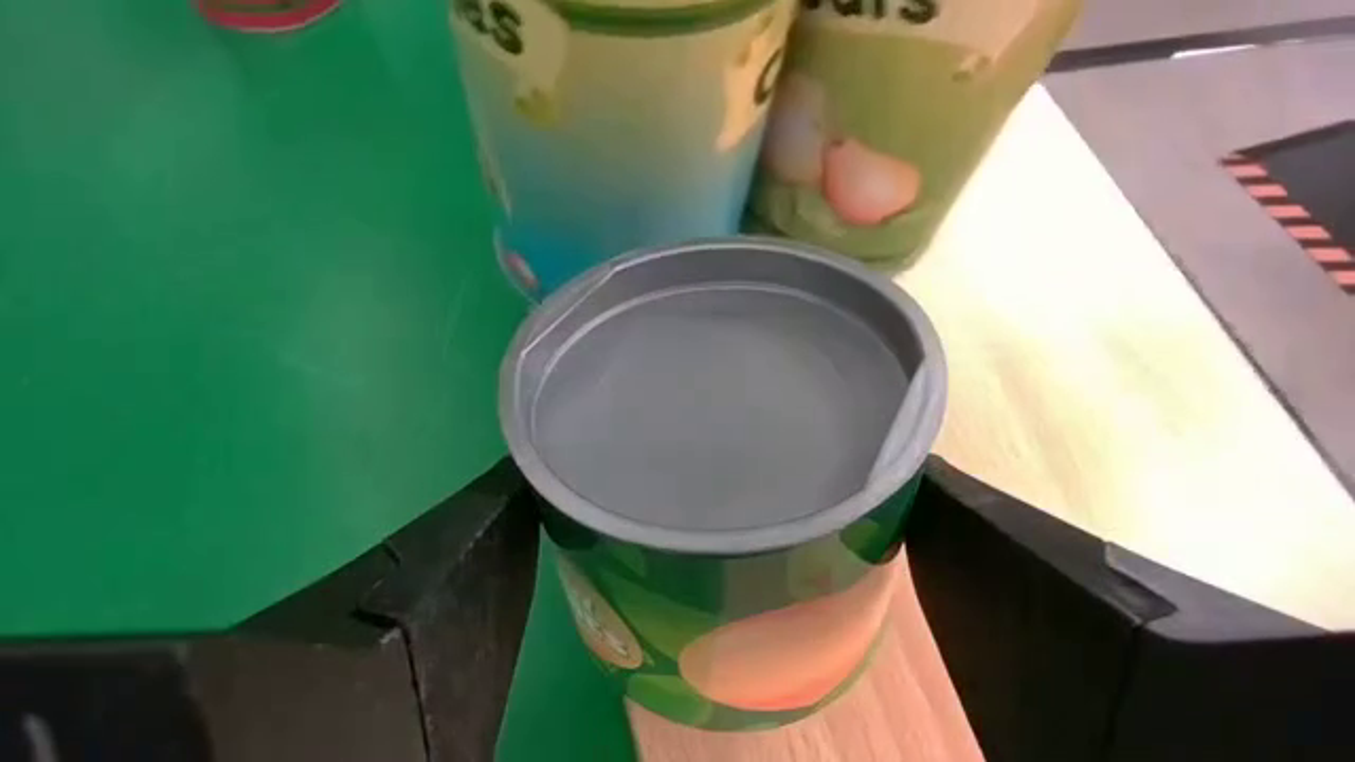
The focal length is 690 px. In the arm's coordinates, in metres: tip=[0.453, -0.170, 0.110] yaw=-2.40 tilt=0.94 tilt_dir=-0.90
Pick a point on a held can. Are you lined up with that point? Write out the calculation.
Held can: at (720, 498)
Spot straight below the gripper: (744, 499)
Error right in the picture ≈ -0.005 m
Error up in the picture ≈ -0.004 m
Picture right, in the arm's axes = (cos(yaw), sin(yaw)) = (cos(-2.40), sin(-2.40)) = (-0.737, -0.675)
Picture up, in the arm's axes = (-sin(yaw), cos(yaw)) = (0.675, -0.737)
Move = error right × picture right + error up × picture up = -0.005 × (-0.737, -0.675) + (-0.004) × (0.675, -0.737) = (0.001, 0.006) m
Goal = tip + move = (0.453, -0.170) + (0.001, 0.006) = (0.454, -0.164) m
Distance to move = √(0.001² + 0.006²) = 0.006 m
Lined up (within 0.02 m)? 0.006 < 0.02, so yes
